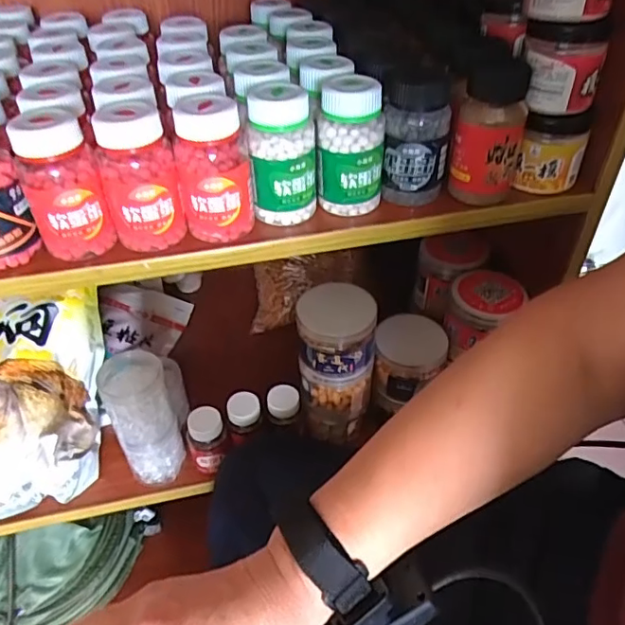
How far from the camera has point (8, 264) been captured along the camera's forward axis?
0.411 m

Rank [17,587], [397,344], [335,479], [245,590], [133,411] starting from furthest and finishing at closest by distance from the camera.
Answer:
[17,587]
[397,344]
[133,411]
[335,479]
[245,590]

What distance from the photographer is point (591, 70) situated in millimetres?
423

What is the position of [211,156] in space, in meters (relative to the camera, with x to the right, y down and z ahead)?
(-0.073, -0.112, 0.396)

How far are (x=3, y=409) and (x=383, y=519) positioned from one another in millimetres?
424

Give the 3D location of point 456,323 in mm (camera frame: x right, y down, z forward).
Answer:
(158, 12, 600)

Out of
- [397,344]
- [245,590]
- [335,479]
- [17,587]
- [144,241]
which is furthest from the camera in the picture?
[17,587]

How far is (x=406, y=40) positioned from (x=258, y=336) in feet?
1.464

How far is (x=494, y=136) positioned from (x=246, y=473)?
39.2cm

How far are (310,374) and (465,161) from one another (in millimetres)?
269

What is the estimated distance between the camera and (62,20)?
1.846 ft

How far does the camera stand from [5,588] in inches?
27.02

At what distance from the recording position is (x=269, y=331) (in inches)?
31.83

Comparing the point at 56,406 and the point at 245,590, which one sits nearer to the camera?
the point at 245,590

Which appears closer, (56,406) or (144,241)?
(144,241)

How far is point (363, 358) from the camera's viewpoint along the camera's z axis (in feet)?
1.852

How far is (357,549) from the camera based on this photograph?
0.293 metres

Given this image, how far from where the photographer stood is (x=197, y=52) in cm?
48.3

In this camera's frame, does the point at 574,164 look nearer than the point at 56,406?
Yes

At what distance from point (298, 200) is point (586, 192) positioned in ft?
0.825

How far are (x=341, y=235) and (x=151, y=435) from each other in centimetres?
30.1

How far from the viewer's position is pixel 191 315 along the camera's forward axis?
2.562 ft

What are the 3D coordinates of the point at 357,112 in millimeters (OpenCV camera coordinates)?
(33, -148, 405)
